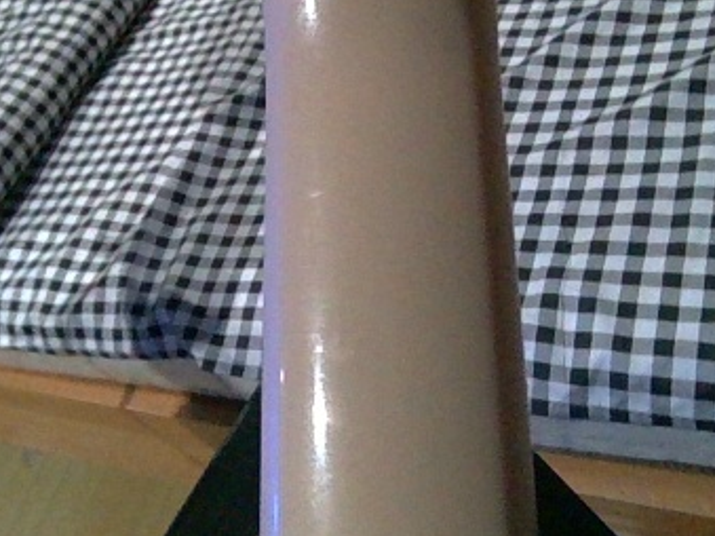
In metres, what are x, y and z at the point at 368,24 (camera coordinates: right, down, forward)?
(0.001, -0.023, 0.077)

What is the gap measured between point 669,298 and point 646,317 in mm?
17

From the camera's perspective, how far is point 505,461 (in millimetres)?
71

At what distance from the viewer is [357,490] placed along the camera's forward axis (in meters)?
0.07

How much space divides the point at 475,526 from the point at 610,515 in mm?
510

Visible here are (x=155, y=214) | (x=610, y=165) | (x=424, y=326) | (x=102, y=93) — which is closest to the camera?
(x=424, y=326)

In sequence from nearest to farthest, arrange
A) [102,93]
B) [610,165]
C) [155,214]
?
[610,165] < [155,214] < [102,93]

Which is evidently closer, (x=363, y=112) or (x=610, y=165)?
(x=363, y=112)

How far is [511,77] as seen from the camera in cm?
62.1

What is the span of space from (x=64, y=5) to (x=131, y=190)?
0.979ft

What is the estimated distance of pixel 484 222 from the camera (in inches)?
2.95

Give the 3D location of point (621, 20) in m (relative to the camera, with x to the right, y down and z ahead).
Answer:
(0.191, -0.181, 0.616)

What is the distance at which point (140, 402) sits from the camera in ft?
2.29

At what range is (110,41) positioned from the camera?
34.94 inches

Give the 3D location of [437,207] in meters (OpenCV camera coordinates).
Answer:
(0.007, -0.005, 0.073)

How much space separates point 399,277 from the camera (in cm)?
7.2

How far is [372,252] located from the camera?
72mm

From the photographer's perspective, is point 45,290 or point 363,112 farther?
point 45,290

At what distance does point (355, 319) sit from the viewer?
0.07 metres

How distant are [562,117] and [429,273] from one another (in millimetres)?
539

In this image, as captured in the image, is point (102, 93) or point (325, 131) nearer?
point (325, 131)

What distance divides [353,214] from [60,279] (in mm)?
654

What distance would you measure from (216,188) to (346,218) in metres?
0.62
